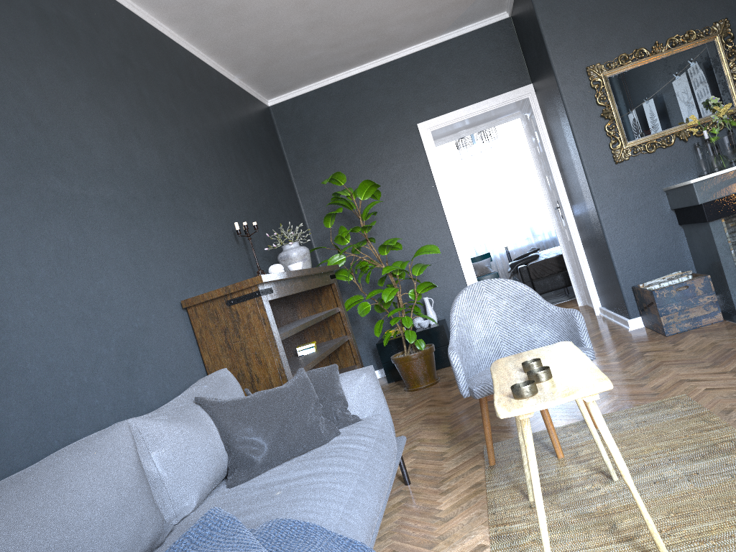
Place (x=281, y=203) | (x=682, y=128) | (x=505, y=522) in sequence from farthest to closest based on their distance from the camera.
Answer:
1. (x=281, y=203)
2. (x=682, y=128)
3. (x=505, y=522)

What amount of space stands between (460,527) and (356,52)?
4626 millimetres

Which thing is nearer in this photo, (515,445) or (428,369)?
(515,445)

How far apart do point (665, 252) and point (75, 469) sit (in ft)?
14.6

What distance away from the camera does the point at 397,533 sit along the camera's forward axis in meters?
2.51

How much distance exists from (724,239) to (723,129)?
101 cm

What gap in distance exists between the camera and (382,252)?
525 cm

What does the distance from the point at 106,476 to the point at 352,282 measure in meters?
4.74

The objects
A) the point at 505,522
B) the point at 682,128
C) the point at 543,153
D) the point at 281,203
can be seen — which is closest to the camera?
the point at 505,522

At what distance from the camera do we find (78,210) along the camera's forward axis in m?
2.66

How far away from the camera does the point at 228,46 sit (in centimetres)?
486

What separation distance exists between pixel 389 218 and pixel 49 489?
4.98 meters

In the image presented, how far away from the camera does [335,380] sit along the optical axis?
282cm

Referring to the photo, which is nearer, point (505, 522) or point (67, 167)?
point (505, 522)

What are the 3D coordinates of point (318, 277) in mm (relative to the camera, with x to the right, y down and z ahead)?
(-352, -59, 4486)

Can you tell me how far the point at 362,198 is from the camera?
521 cm

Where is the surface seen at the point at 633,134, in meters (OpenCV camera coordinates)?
(2.01, -1.15, 4.83)

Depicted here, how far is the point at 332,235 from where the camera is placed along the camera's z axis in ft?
21.1

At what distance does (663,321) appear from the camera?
434 cm

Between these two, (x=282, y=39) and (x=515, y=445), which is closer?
(x=515, y=445)

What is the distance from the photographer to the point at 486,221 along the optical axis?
10654 mm

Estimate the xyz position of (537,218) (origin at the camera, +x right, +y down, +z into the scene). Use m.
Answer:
(2.79, -1.12, 10.44)

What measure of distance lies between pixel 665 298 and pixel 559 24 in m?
2.23
